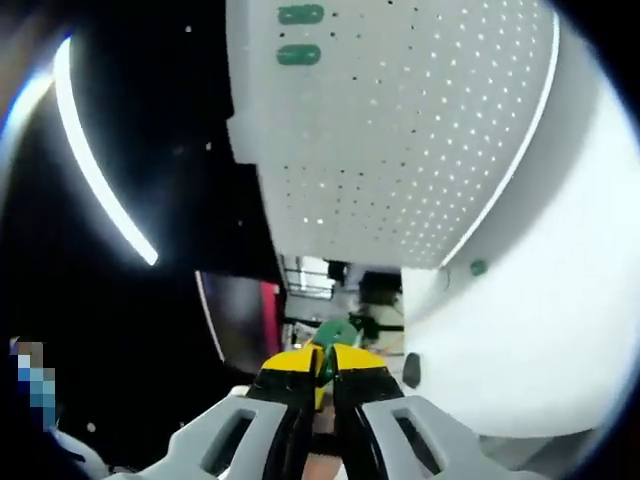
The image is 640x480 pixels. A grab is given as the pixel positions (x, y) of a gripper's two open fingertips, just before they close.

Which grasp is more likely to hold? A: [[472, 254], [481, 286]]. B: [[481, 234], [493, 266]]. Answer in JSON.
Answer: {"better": "A", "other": "misses"}

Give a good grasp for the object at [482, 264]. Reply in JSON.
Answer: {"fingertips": [[478, 257], [478, 280]]}

